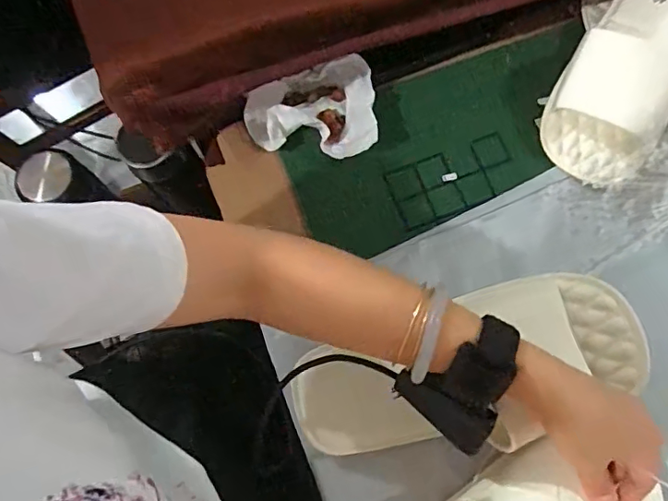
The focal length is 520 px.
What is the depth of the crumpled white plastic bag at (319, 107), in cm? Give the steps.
Opposite edges: (243, 117), (376, 117)
Physical span: about 12.1 cm
Apparent span = 376 - 243 = 133 px
Distance = focal length * physical span / apparent span = 520 * 12.1 / 133 = 47.3 cm
